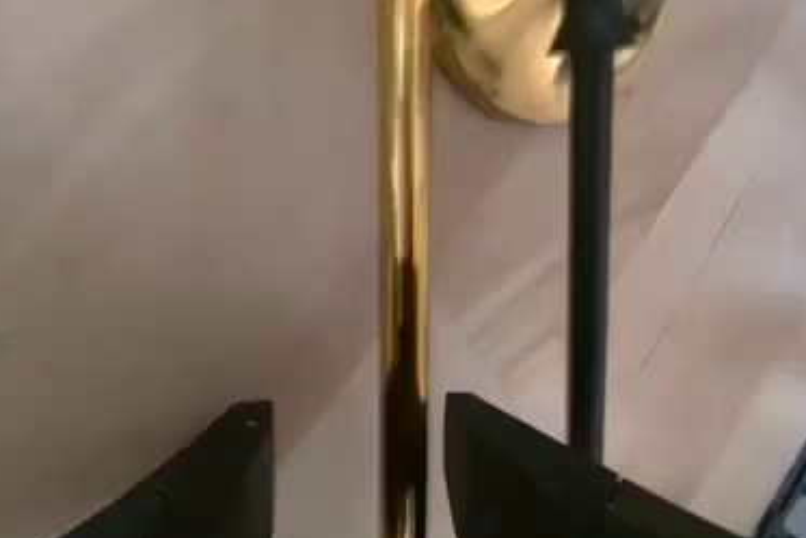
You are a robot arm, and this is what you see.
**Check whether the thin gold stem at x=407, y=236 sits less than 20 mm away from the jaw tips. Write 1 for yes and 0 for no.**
0

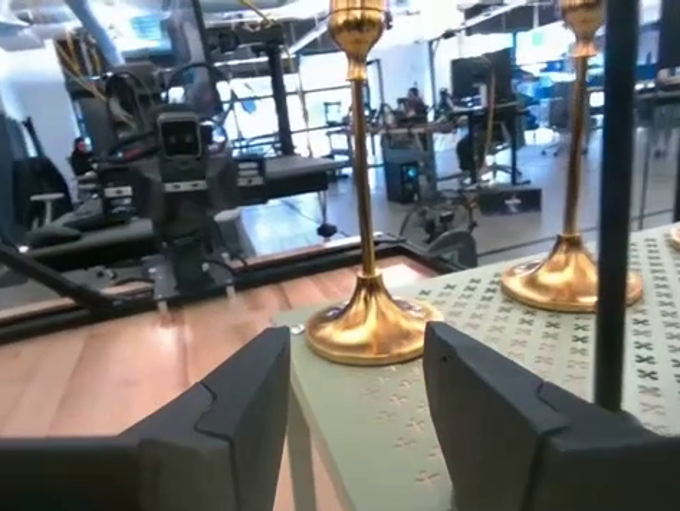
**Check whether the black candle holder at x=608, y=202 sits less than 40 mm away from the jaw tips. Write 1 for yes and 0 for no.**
0

